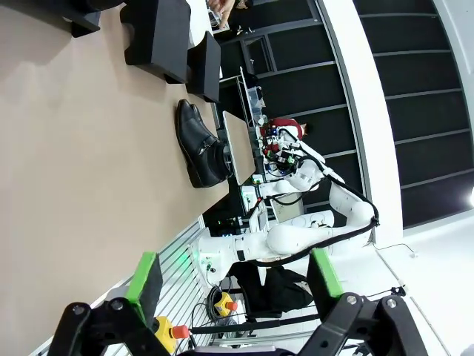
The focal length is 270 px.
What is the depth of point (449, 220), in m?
3.87
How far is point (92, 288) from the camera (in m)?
0.32
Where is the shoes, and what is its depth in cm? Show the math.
Location: (198, 144)
Edge pixels: (187, 100), (214, 184)
Size in pixels = sqrt((214 - 187)**2 + (184 - 100)**2) = 88 px
Actual size ~ 26.5 cm
Depth = focal length * actual size / size in pixels = 270 * 26.5 / 88 = 81.3 cm
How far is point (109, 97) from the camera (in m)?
0.45
